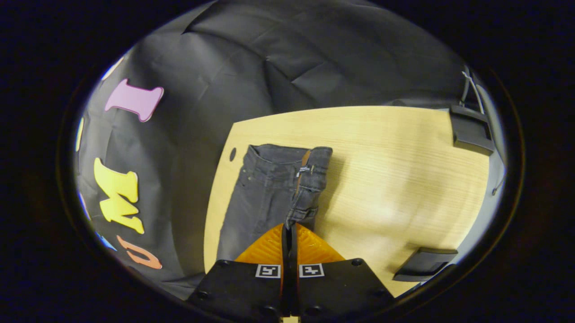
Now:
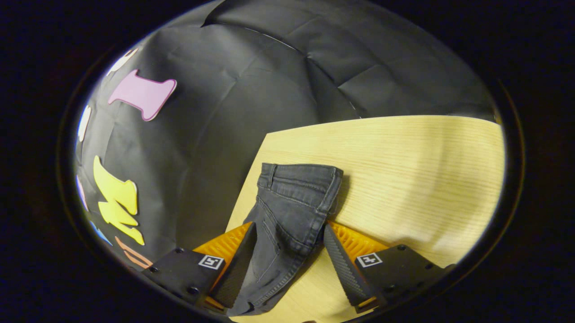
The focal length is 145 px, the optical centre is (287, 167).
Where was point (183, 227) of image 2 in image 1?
[177, 203]
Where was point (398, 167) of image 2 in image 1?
[296, 135]
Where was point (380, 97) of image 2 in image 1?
[327, 88]
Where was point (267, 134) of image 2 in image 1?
[235, 123]
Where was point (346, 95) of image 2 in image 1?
[298, 88]
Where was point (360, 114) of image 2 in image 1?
[310, 102]
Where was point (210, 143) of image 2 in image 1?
[193, 134]
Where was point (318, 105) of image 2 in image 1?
[272, 99]
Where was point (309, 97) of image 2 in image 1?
[265, 93]
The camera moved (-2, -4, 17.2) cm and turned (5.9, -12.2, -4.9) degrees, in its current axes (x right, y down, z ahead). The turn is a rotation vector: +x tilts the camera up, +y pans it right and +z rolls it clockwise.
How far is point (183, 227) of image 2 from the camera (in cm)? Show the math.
Same point in image 1: (177, 203)
Lens distortion: too large to triangulate
Depth by eye ~ 34.7 cm
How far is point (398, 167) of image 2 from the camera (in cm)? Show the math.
Same point in image 1: (296, 135)
Lens distortion: too large to triangulate
Depth by eye ~ 10.7 cm
